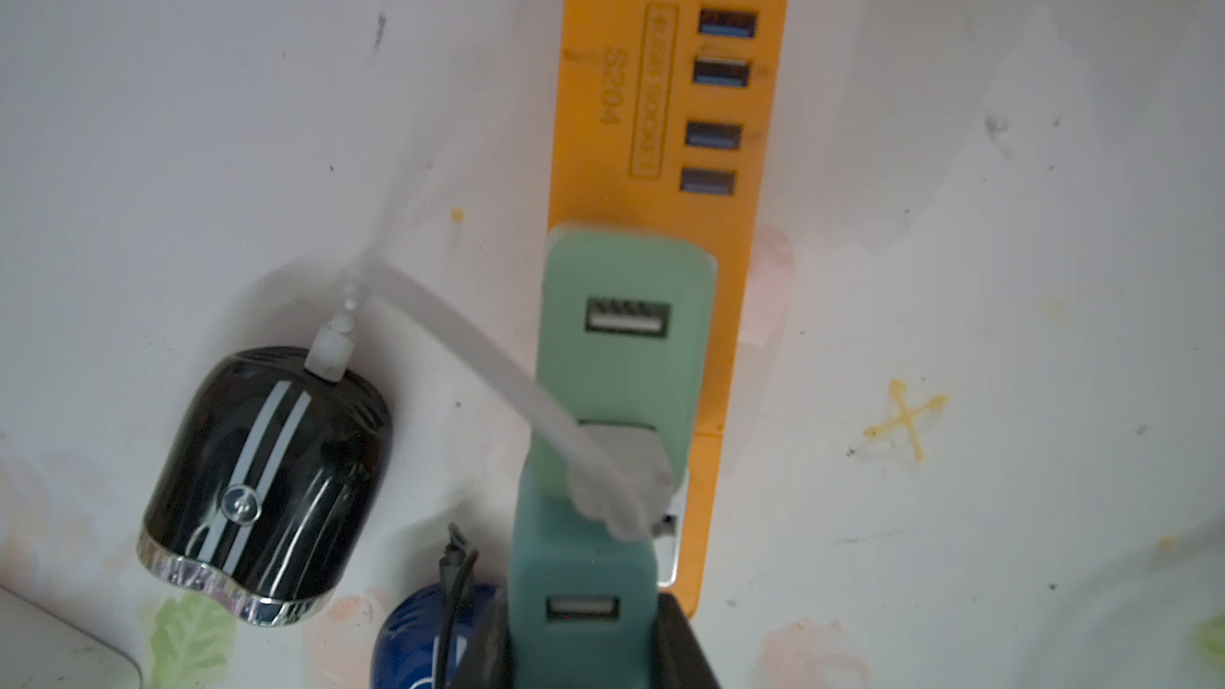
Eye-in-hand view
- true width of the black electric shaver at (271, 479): 2.3in
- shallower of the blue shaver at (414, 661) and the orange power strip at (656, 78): the orange power strip
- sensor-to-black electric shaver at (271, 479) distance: 5.5in
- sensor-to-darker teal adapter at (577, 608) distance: 3.0in
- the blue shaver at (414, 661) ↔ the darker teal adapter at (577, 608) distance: 4.1in
